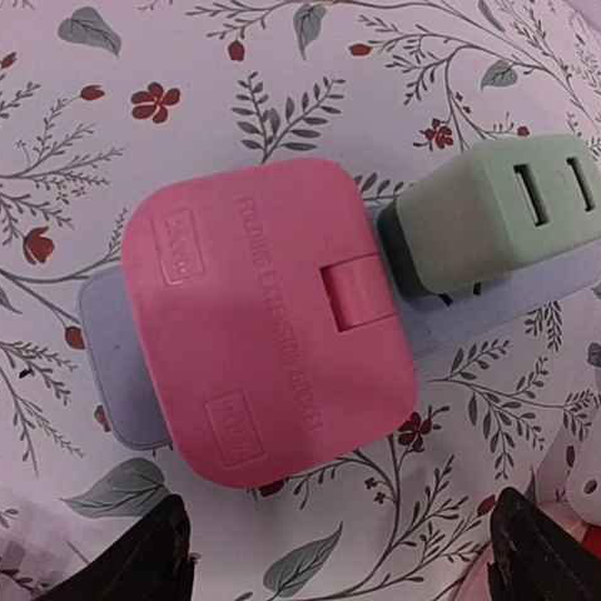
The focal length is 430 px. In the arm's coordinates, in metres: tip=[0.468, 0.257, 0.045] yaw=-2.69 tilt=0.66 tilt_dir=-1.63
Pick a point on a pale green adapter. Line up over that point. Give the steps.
Pale green adapter: pixel (510, 205)
Going straight down, the gripper lands at: (300, 481)
Gap right in the image ≈ 0.020 m
Gap up in the image ≈ 0.066 m
Image right, in the arm's axes = (cos(yaw), sin(yaw)) = (cos(-2.69), sin(-2.69)) = (-0.900, -0.436)
Image up, in the arm's axes = (-sin(yaw), cos(yaw)) = (0.436, -0.900)
Move = gap right × image right + gap up × image up = 0.020 × (-0.900, -0.436) + 0.066 × (0.436, -0.900) = (0.011, -0.068) m
Target = tip + move = (0.468, 0.257) + (0.011, -0.068) = (0.479, 0.189) m
Distance to move = √(0.011² + (-0.068)²) = 0.069 m
Lined up already (within 0.02 m)? 0.069 ≥ 0.02, so no
